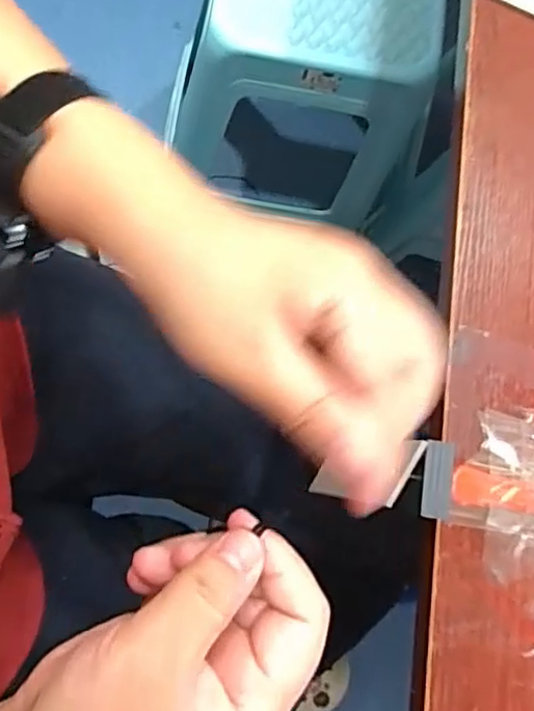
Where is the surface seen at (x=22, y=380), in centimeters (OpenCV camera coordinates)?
(-15.7, 1.3, 39.6)

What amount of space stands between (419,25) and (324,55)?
0.108 meters

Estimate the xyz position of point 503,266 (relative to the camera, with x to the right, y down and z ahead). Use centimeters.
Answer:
(11.0, -4.6, 32.4)

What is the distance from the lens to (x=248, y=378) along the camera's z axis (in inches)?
8.57

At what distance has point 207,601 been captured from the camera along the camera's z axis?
0.679ft

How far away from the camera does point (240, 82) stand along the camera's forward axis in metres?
0.673

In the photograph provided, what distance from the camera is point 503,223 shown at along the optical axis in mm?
329

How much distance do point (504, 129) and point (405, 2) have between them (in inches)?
16.49

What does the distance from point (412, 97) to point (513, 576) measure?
0.525 m

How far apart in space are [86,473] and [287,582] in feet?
0.966

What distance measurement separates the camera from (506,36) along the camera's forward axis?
13.77 inches

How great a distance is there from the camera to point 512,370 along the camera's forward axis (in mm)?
317

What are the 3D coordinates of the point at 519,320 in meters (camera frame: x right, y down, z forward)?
(0.116, -0.020, 0.322)

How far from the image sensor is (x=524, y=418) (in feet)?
1.030

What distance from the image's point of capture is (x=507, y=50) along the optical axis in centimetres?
34.9

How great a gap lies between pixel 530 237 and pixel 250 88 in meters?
0.448

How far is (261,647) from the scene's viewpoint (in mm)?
221
